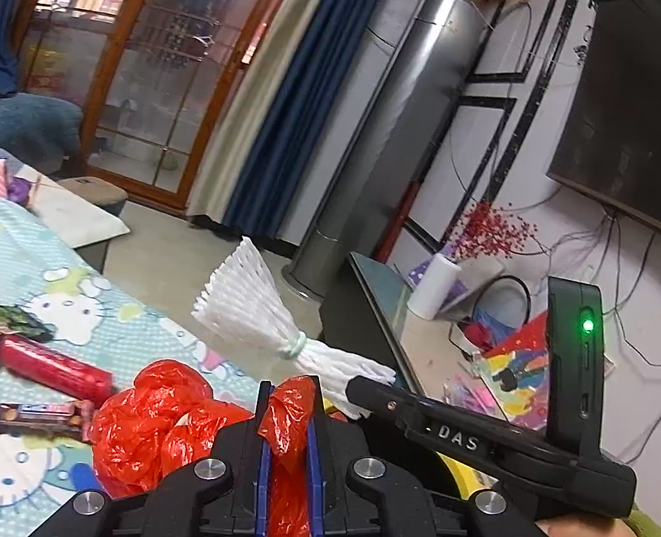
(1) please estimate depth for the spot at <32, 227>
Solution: 14.5 inches
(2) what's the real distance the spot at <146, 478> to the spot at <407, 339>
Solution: 36.3 inches
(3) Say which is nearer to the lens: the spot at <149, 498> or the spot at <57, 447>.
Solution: the spot at <149, 498>
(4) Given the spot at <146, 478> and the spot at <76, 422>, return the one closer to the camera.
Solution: the spot at <146, 478>
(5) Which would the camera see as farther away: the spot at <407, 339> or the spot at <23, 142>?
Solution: the spot at <23, 142>
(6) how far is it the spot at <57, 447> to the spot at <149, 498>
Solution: 8.1 inches
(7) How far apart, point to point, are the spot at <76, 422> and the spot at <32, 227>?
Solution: 11.7 inches
